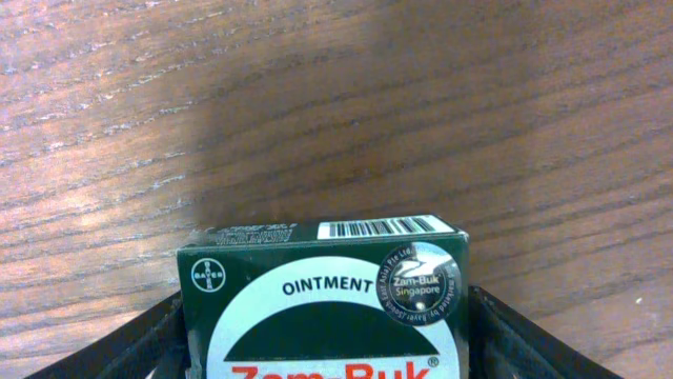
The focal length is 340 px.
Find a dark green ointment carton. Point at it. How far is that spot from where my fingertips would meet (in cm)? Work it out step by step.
Where the fingertips would meet: pixel (332, 313), depth ≈ 9.5 cm
Dark green ointment carton: pixel (326, 300), depth ≈ 7.1 cm
Ahead = object depth − fingertip depth = 7.1 − 9.5 = -2.4 cm
Right of the fingertips ≈ -0.1 cm
Down from the fingertips ≈ -1.2 cm
Total distance = √(ahead² + right² + down²) = √((-2.4)² + (-0.1)² + (-1.2)²) = 2.7 cm
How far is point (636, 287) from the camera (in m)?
0.097
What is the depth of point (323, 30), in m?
0.091
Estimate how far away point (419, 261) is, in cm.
7.0
